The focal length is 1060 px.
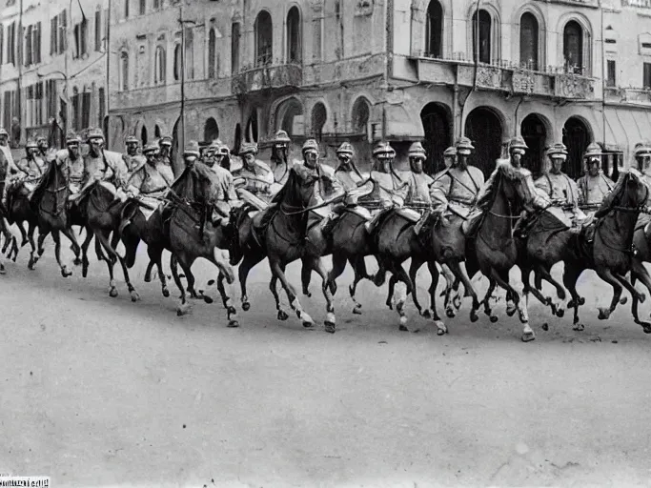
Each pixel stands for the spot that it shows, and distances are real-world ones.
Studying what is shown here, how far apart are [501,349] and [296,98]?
9096 mm

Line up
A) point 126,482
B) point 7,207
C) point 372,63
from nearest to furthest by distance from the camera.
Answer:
point 126,482 < point 7,207 < point 372,63

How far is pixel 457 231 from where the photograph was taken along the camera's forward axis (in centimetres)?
1231

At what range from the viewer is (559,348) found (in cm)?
1086

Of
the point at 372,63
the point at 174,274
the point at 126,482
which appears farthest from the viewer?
the point at 372,63

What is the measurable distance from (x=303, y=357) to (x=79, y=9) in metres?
10.1

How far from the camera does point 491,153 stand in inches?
789

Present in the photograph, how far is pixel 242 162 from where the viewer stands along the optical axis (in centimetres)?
1578

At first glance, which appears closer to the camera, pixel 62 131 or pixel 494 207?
pixel 494 207

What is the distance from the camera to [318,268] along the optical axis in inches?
490

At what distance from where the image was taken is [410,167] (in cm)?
1363

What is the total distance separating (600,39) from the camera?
760 inches

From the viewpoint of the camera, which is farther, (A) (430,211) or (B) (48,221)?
(B) (48,221)

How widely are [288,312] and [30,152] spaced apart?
7.30m

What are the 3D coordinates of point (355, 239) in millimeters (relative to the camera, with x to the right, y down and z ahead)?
(363, -53, 12981)

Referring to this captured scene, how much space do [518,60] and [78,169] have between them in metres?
9.25

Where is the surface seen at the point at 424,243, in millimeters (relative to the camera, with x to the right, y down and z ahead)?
(1185, -6, 12626)

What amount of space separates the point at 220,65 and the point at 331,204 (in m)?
6.16

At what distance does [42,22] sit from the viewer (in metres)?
17.8

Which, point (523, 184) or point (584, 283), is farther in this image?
point (584, 283)

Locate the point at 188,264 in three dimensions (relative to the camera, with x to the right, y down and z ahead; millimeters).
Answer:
(-1687, 252, 13023)

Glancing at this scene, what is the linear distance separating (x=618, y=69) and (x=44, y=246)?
34.5 ft

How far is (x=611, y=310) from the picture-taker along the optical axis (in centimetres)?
1203
